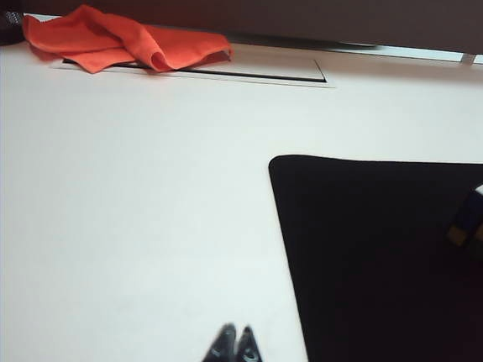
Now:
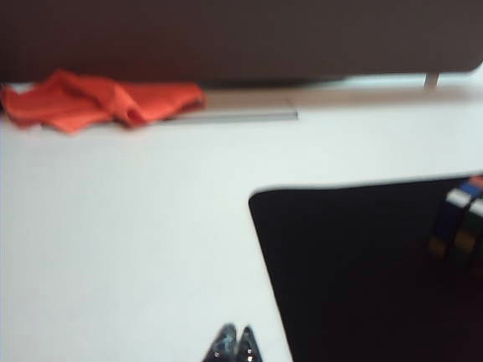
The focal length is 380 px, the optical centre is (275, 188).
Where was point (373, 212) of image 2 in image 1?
[394, 192]
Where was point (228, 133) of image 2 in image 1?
[252, 91]
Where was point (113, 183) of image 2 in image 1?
[134, 130]
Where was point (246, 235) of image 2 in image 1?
[264, 200]
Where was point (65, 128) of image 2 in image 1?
[87, 66]
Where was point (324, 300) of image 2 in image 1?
[337, 275]
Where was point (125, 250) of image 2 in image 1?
[143, 201]
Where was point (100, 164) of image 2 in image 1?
[121, 108]
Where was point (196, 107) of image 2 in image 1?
[223, 59]
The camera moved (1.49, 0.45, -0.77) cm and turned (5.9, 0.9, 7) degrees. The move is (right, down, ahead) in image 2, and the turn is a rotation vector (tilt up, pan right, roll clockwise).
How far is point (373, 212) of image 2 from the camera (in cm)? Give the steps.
Same point in image 1: (394, 192)
Lens distortion: small
With the camera's turn undone = (394, 192) rotated by (-5.9, -0.9, -7) degrees = (390, 217)
Shift in x = 390 - 373 = 17 px
Pixels from centre = 390 - 275 = 115 px
Depth = (focal length * move right - pixels from centre * move ahead) / shift = (380 * 1.49 - 115 * (-0.77)) / 17 = (566.2 - (-88.55)) / 17 = 654.75 / 17 = 38.5 cm
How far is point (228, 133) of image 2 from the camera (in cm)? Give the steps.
Same point in image 1: (252, 91)
Lens distortion: small
With the camera's turn undone = (252, 91) rotated by (-5.9, -0.9, -7) degrees = (237, 135)
Shift in x = 237 - 228 = 9 px, too small to triangulate
Depth by eye ≈ 54.9 cm
